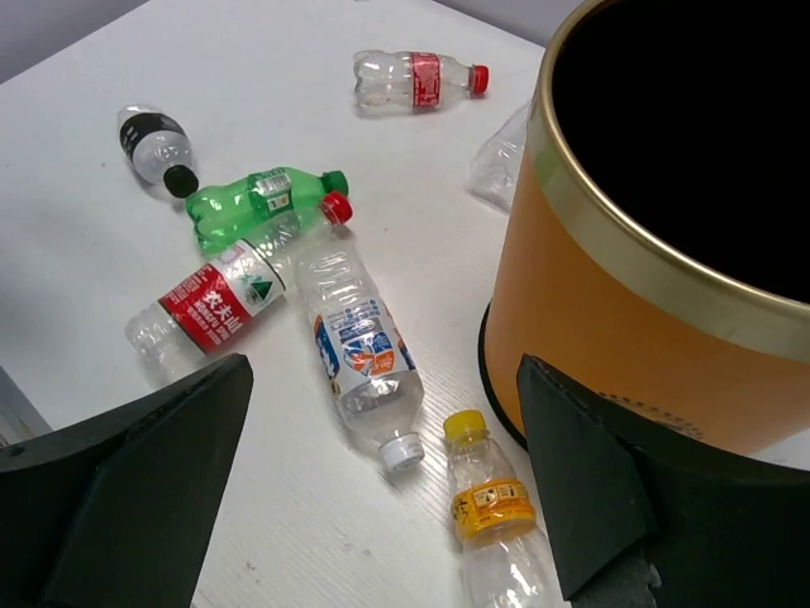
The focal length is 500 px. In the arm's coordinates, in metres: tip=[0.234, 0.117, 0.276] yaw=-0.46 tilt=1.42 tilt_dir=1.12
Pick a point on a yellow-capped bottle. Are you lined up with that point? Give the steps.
Yellow-capped bottle: pixel (508, 554)
Going straight down, the gripper lands at: (416, 509)
Offset right in the picture ≈ 0.064 m
Offset up in the picture ≈ -0.033 m
Picture right, in the arm's axes = (cos(yaw), sin(yaw)) = (cos(-0.46), sin(-0.46)) = (0.896, -0.444)
Picture up, in the arm's axes = (-sin(yaw), cos(yaw)) = (0.444, 0.896)
Move = offset right × picture right + offset up × picture up = 0.064 × (0.896, -0.444) + (-0.033) × (0.444, 0.896) = (0.043, -0.058) m
New position = tip + move = (0.234, 0.117) + (0.043, -0.058) = (0.277, 0.059) m
Length of the move = √(0.043² + (-0.058)²) = 0.072 m
Lined up (within 0.02 m)? 0.072 ≥ 0.02, so no
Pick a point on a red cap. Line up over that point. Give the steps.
Red cap: pixel (336, 205)
Going straight down, the gripper lands at: (416, 509)
Offset right in the picture ≈ -0.075 m
Offset up in the picture ≈ 0.268 m
Picture right, in the arm's axes = (cos(yaw), sin(yaw)) = (cos(-0.46), sin(-0.46)) = (0.896, -0.444)
Picture up, in the arm's axes = (-sin(yaw), cos(yaw)) = (0.444, 0.896)
Move = offset right × picture right + offset up × picture up = -0.075 × (0.896, -0.444) + 0.268 × (0.444, 0.896) = (0.052, 0.273) m
New position = tip + move = (0.234, 0.117) + (0.052, 0.273) = (0.286, 0.390) m
Length of the move = √(0.052² + 0.273²) = 0.278 m
Lined up before the move (within 0.02 m)? 0.278 ≥ 0.02, so no
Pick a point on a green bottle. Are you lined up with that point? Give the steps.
Green bottle: pixel (223, 212)
Going straight down, the gripper lands at: (416, 509)
Offset right in the picture ≈ -0.178 m
Offset up in the picture ≈ 0.252 m
Picture right, in the arm's axes = (cos(yaw), sin(yaw)) = (cos(-0.46), sin(-0.46)) = (0.896, -0.444)
Picture up, in the arm's axes = (-sin(yaw), cos(yaw)) = (0.444, 0.896)
Move = offset right × picture right + offset up × picture up = -0.178 × (0.896, -0.444) + 0.252 × (0.444, 0.896) = (-0.048, 0.305) m
New position = tip + move = (0.234, 0.117) + (-0.048, 0.305) = (0.186, 0.422) m
Length of the move = √((-0.048)² + 0.305²) = 0.309 m
Lined up (within 0.02 m)? 0.309 ≥ 0.02, so no
